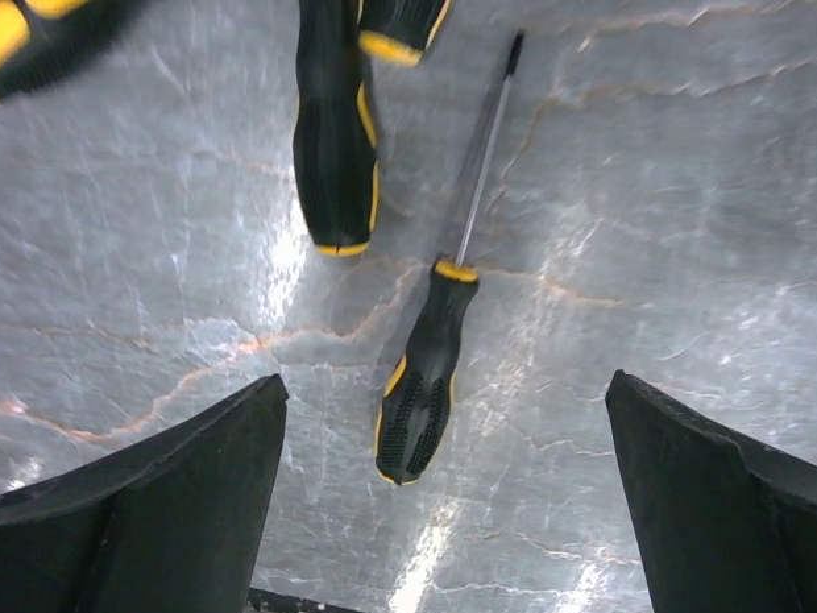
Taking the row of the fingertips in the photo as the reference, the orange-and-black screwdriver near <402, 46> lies above it.
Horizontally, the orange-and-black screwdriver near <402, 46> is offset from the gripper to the left.
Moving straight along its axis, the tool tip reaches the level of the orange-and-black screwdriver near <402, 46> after 7.4 cm.
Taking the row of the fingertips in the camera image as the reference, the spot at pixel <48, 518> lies below it.
